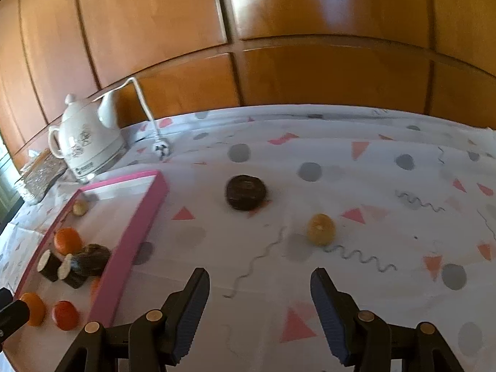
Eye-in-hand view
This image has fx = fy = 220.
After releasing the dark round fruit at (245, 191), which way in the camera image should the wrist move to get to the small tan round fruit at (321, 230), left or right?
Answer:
right
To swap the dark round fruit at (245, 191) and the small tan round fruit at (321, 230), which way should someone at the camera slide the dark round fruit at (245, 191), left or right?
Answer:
right
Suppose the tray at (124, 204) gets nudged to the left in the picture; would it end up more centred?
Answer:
no
